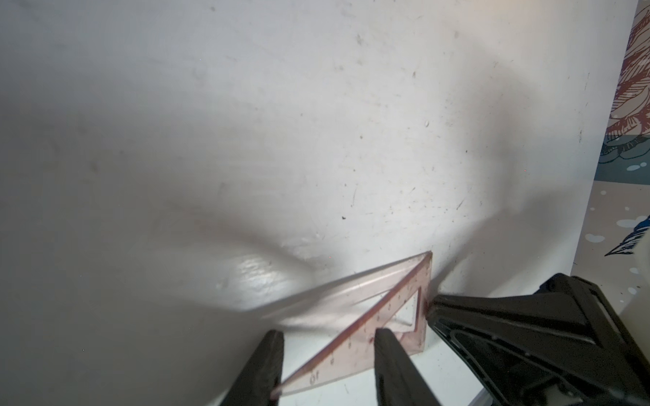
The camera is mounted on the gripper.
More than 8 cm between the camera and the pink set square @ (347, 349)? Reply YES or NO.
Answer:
YES
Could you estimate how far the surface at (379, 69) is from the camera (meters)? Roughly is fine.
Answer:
Approx. 0.10 m
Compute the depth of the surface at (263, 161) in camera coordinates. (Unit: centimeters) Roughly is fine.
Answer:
Approx. 8 cm
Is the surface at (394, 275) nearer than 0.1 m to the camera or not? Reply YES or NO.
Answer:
NO
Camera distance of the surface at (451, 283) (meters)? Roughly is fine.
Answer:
Approx. 0.18 m
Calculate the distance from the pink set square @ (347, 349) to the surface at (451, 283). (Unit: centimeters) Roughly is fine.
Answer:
Approx. 10 cm
